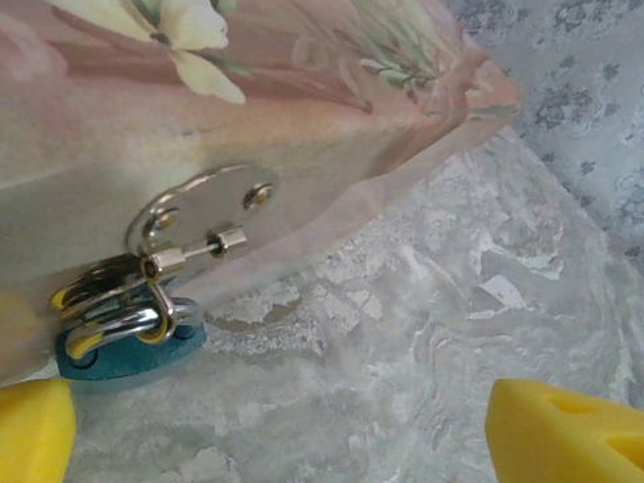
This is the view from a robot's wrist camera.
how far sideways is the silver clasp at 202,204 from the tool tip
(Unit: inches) left: 0.4
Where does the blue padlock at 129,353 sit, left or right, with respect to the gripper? left
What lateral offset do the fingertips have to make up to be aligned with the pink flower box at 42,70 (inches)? left: 0.9
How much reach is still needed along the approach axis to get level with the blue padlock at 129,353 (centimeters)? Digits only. 0.6
